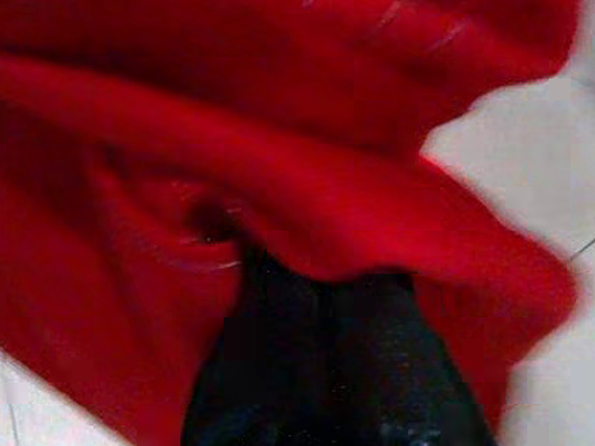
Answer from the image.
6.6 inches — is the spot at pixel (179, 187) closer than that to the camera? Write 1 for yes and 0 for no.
1
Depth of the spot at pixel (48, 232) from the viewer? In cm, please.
The depth is 11.1 centimeters.
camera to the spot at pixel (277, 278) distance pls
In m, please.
Its depth is about 0.073 meters.
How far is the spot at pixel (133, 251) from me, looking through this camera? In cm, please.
Somewhere near 8.5 centimeters.
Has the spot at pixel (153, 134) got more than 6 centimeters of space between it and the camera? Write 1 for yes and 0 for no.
1
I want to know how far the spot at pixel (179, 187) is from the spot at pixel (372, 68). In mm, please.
Just about 34 millimeters.
